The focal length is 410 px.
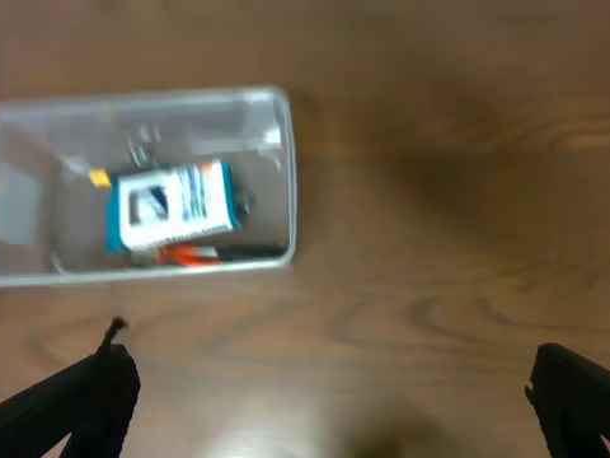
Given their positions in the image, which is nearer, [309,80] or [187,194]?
[187,194]

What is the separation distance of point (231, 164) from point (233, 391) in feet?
0.865

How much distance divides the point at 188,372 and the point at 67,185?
278mm

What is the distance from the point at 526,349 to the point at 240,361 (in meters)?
0.315

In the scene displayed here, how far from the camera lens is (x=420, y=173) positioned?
50.0 cm

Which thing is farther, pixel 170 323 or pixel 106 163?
pixel 106 163

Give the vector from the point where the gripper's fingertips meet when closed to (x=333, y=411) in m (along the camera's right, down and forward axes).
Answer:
(0.025, 0.160, 0.343)

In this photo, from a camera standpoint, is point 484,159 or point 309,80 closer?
point 484,159

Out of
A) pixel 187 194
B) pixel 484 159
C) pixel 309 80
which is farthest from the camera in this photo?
pixel 309 80

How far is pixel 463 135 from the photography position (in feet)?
1.673

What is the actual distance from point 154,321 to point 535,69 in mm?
576

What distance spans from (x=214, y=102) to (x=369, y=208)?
210mm

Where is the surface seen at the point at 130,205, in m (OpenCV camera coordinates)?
(-0.191, -0.026, 0.466)

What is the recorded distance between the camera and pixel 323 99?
0.536m

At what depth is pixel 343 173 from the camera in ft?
1.664

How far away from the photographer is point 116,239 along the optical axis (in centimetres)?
45.8

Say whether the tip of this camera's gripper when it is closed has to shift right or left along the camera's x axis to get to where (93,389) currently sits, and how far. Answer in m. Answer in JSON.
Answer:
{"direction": "left", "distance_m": 0.046}

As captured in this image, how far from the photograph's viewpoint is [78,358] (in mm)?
472

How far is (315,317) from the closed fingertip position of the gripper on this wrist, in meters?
0.376

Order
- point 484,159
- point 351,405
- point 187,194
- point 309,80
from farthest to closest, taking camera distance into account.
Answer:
point 309,80
point 484,159
point 187,194
point 351,405

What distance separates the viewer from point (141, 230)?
45.4 cm

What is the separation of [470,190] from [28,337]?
541mm

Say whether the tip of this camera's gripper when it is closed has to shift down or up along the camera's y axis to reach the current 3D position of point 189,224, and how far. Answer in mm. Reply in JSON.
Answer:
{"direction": "up", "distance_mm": 39}

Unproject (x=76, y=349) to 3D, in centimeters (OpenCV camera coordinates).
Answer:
(-25.4, 13.4, 47.4)

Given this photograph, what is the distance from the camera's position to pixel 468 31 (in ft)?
1.801

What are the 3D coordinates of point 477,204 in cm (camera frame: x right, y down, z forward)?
(20.8, -3.0, 48.5)

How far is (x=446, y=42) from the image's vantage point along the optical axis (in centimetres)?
54.6
